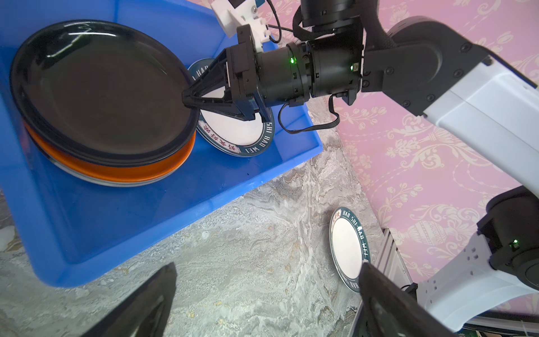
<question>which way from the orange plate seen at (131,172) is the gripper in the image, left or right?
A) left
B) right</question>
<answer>B</answer>
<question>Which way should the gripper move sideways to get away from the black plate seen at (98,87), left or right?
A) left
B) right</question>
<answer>B</answer>
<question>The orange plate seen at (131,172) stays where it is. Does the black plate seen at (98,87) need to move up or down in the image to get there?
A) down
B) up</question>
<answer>A</answer>
